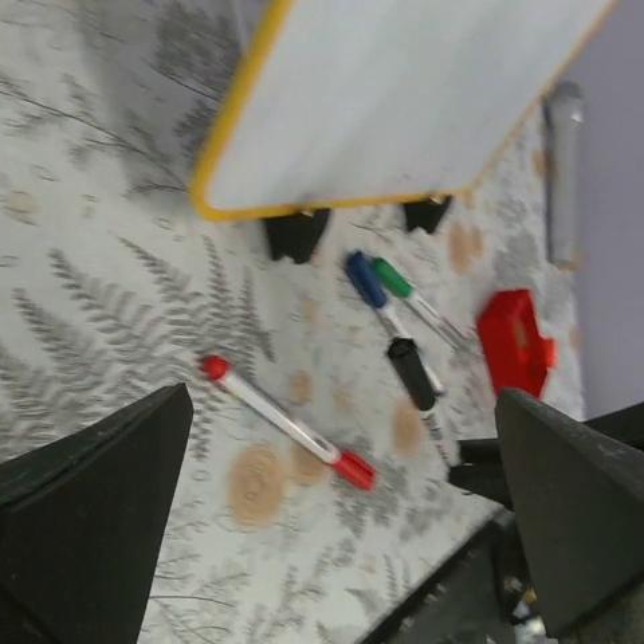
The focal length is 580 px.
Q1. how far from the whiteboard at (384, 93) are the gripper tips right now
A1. 17.0 cm.

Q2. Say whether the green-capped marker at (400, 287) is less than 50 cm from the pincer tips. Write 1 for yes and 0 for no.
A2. 1

